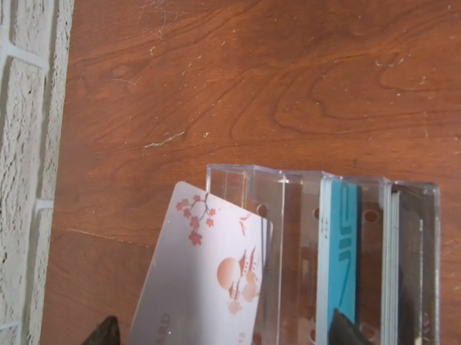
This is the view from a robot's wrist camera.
lateral offset of the blossom card from the gripper fingers in m? Use a full sentence.

The left/right displacement of the blossom card relative to the tool tip is 0.008 m left.

Find the depth of the blossom card. Measure in m. Use a full sentence.

The blossom card appears at a camera distance of 0.110 m.

